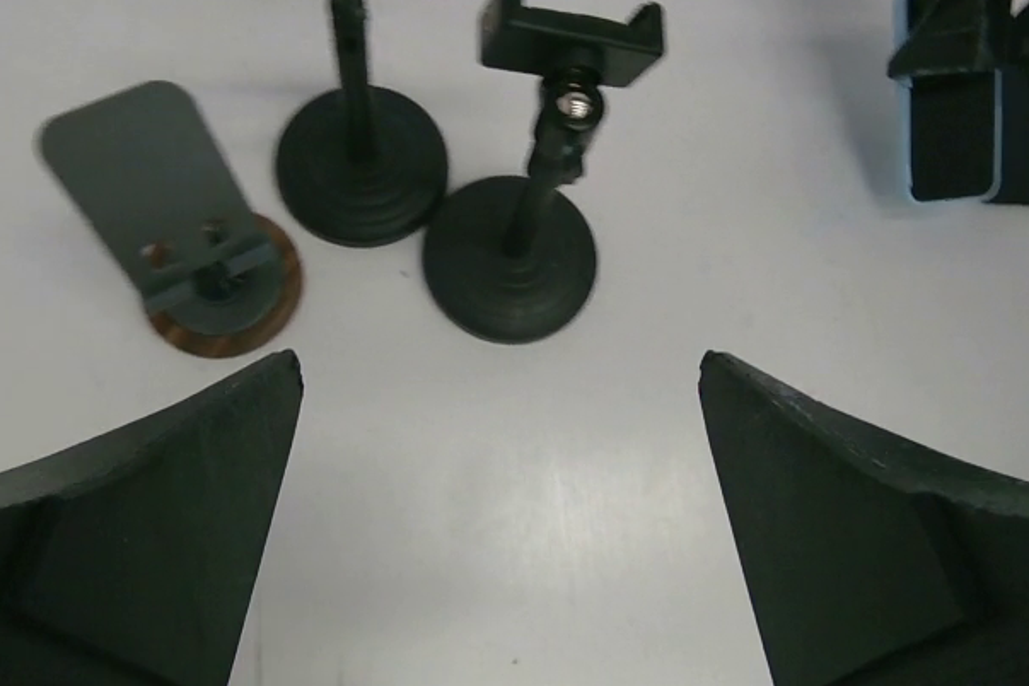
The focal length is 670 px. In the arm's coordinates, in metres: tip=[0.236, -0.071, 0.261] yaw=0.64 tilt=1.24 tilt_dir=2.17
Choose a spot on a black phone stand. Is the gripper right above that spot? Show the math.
Black phone stand: pixel (360, 157)
Where the gripper would land: (447, 468)
Gap right in the picture: about -0.061 m
Gap up in the picture: about 0.183 m
Picture right, in the arm's axes = (cos(yaw), sin(yaw)) = (cos(0.64), sin(0.64)) = (0.802, 0.597)
Picture up, in the arm's axes = (-sin(yaw), cos(yaw)) = (-0.597, 0.802)
Move = gap right * picture right + gap up * picture up = -0.061 * (0.802, 0.597) + 0.183 * (-0.597, 0.802) = (-0.158, 0.110) m
New position = tip + move = (0.236, -0.071) + (-0.158, 0.110) = (0.078, 0.039) m
Length of the move = sqrt((-0.158)^2 + 0.110^2) = 0.193 m
Lined up (within 0.02 m)? 0.193 >= 0.02, so no
